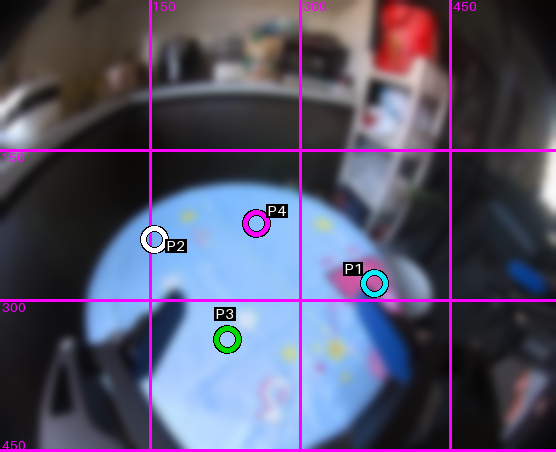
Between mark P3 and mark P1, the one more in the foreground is mark P3.
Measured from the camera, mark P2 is 379 millimetres away.
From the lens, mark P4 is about 443 millimetres away.
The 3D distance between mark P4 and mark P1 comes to 263 millimetres.
